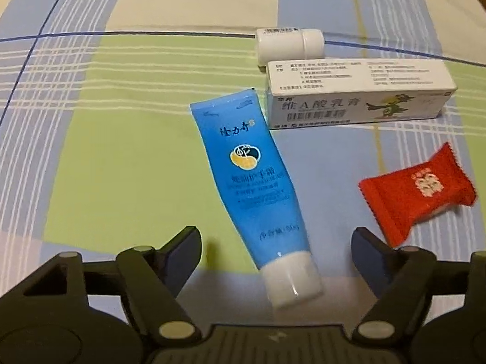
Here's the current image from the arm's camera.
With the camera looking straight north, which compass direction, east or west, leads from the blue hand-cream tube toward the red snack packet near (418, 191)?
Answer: east
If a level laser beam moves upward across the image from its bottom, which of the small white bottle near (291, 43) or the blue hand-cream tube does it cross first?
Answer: the blue hand-cream tube
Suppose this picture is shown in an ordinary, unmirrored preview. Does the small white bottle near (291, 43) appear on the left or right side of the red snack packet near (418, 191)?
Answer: left
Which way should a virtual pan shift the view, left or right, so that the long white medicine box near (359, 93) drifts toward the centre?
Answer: right
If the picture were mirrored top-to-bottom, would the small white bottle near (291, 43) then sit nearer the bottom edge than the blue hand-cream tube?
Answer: yes
